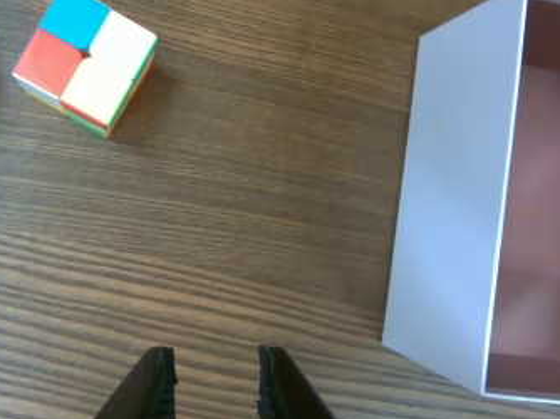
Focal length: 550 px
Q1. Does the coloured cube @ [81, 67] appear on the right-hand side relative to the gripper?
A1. Nope.

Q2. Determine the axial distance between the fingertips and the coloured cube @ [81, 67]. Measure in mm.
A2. 175 mm.

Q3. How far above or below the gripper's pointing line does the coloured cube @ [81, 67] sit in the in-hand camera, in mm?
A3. 9 mm up.

